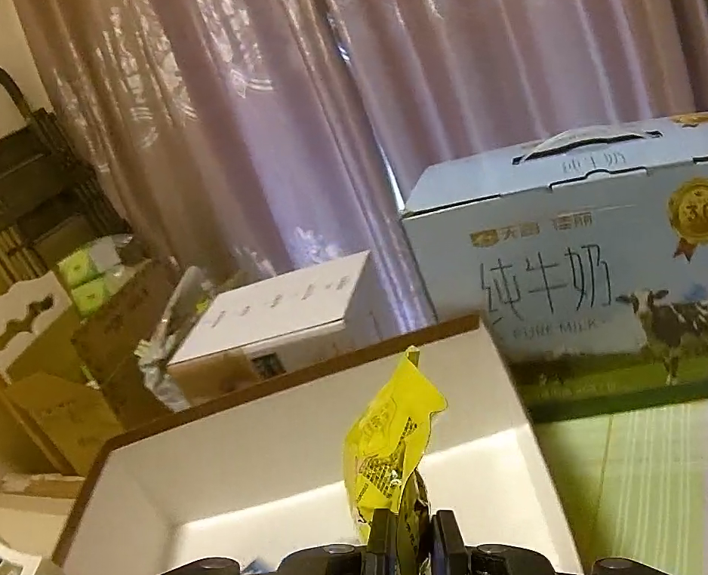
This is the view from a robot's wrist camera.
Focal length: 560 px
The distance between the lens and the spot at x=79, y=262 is 135 centimeters.
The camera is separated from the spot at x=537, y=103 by 126 centimeters.
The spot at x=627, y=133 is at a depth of 39 centimeters.
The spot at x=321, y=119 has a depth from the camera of 146 centimeters.
